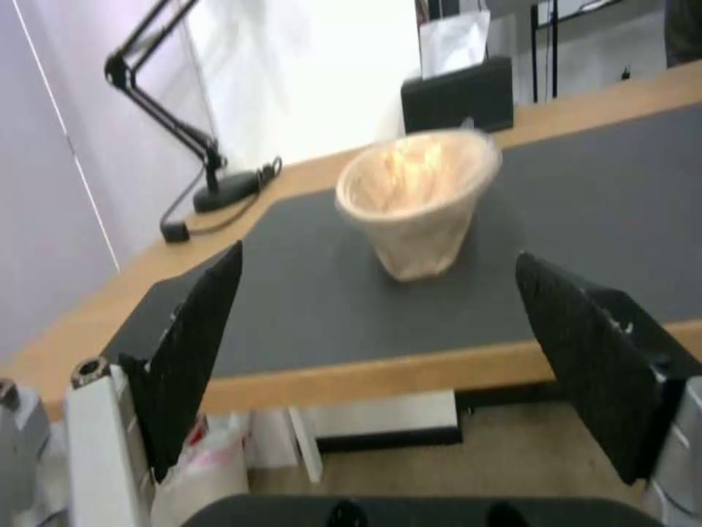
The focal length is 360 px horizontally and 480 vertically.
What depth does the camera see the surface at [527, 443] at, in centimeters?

about 106.0 centimeters

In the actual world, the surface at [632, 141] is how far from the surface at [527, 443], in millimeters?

about 823 millimeters

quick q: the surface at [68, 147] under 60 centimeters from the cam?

no

